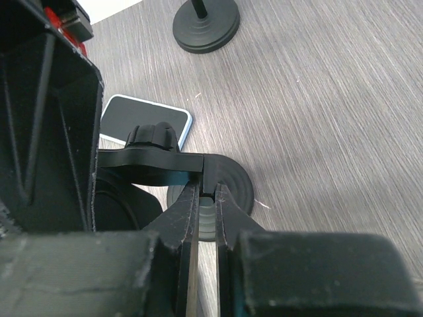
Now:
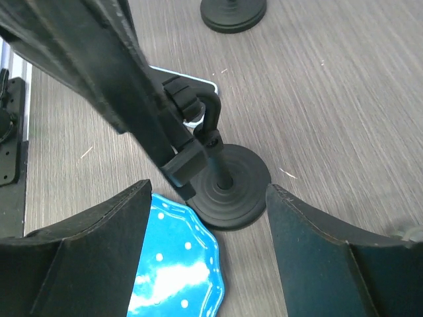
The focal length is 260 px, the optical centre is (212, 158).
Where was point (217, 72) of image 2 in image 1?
[191, 97]
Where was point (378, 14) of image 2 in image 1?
[358, 17]
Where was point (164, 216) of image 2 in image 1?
hidden
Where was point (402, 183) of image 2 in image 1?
[381, 211]
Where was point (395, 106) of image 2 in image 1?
[375, 124]
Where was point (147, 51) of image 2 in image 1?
[124, 79]
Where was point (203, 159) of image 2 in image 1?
moved
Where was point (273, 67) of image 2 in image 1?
[247, 88]
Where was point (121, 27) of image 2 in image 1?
moved
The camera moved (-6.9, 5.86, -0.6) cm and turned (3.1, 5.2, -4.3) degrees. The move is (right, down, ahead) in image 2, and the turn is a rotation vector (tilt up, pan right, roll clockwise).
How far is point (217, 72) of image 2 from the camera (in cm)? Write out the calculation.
Match in image 1: (191, 97)
Lens distortion: small
Without the rotation = (191, 97) rotated by (-3.1, -5.2, 4.3) degrees = (172, 109)
Disparity in x = 172 − 217 = -45 px
Pixels from centre = 172 − 212 = -40 px
Depth = (focal length × move right − pixels from centre × move ahead) ÷ disparity = (260 × (-6.9) − (-40) × (-0.6)) ÷ (-45) = (-1794 − 24) ÷ (-45) = -1818 ÷ (-45) = 40.4 cm
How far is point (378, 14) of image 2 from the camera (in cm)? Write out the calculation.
Match in image 1: (358, 17)
Lens distortion: small
Without the rotation = (358, 17) rotated by (-3.1, -5.2, 4.3) degrees = (334, 50)
Disparity in x = 334 − 378 = -44 px
Pixels from centre = 334 − 212 = 122 px
Depth = (focal length × move right − pixels from centre × move ahead) ÷ disparity = (260 × (-6.9) − 122 × (-0.6)) ÷ (-44) = (-1794 − (-73.2)) ÷ (-44) = -1720.8 ÷ (-44) = 39.1 cm
